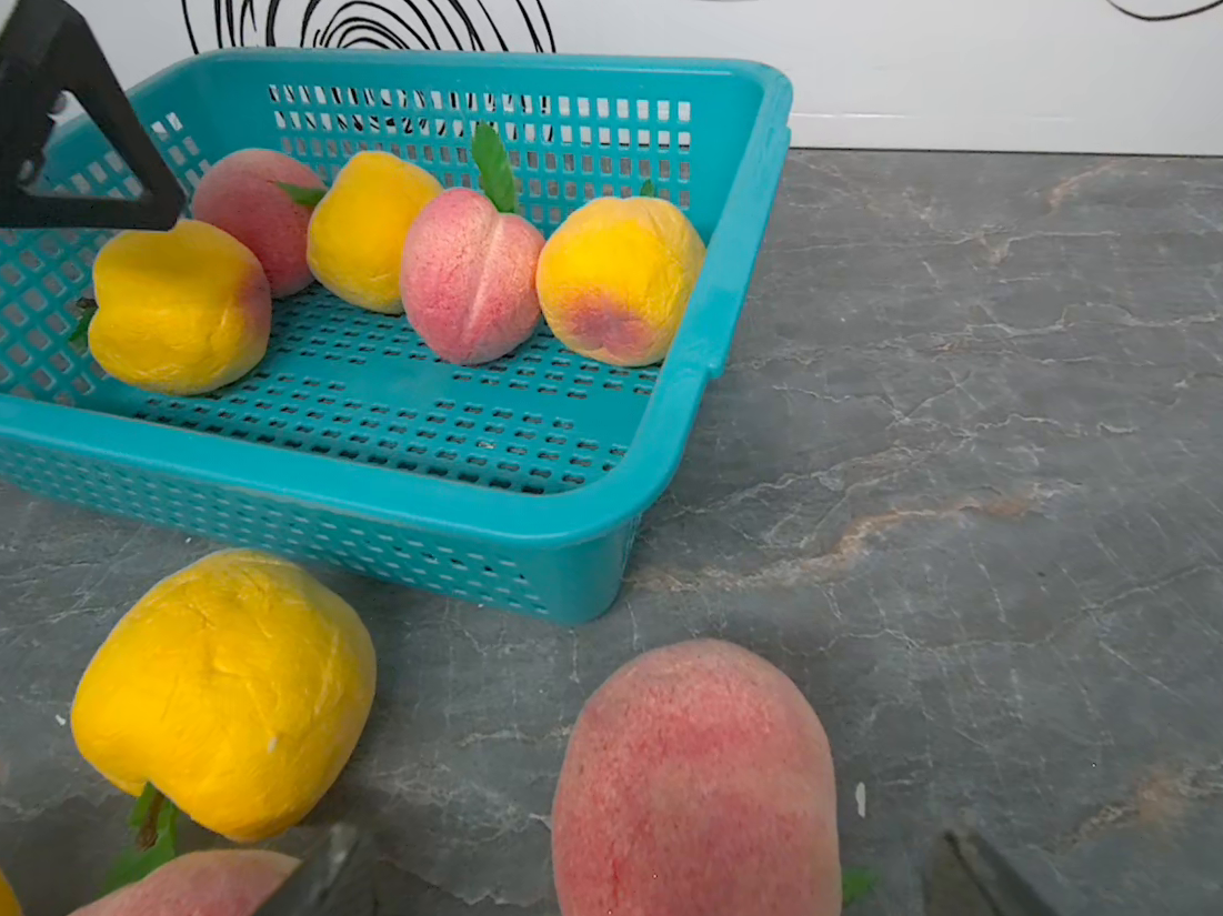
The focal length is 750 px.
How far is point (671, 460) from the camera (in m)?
0.19
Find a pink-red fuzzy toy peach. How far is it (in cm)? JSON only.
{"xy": [700, 884], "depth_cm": 15.8}
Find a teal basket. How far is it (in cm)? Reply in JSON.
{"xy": [514, 500], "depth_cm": 18.1}
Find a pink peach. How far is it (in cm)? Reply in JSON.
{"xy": [241, 200], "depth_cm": 38.4}
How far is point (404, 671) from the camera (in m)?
0.27
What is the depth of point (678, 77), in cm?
35.8
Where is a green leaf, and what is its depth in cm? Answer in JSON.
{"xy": [492, 158], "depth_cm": 34.3}
